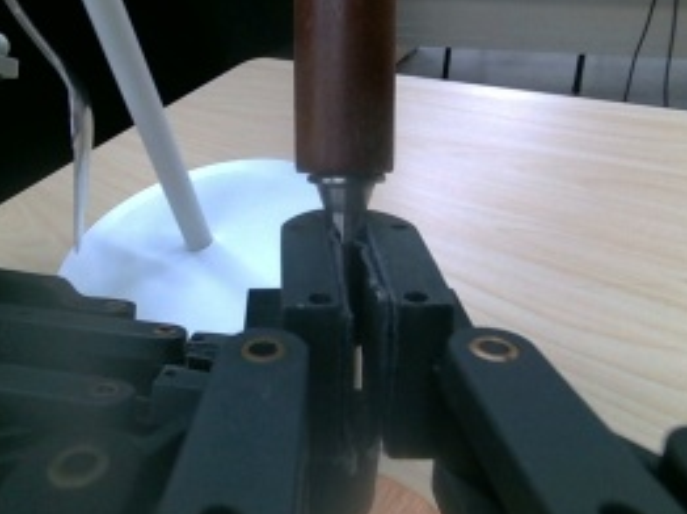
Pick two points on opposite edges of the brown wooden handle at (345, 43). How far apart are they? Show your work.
True span: about 1.7 cm
Edge pixels: (294, 43), (394, 43)
Span in pixels = 394 - 294 = 100 px
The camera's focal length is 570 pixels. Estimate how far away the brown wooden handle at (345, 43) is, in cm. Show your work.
Depth = focal length * true span / span in pixels = 570 * 1.7 / 100 = 9.7 cm
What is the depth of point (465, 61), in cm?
201.5
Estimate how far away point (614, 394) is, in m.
0.25
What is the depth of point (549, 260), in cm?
32.1
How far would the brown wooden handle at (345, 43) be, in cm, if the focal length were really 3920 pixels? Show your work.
Depth = focal length * true span / span in pixels = 3920 * 1.7 / 100 = 66.6 cm
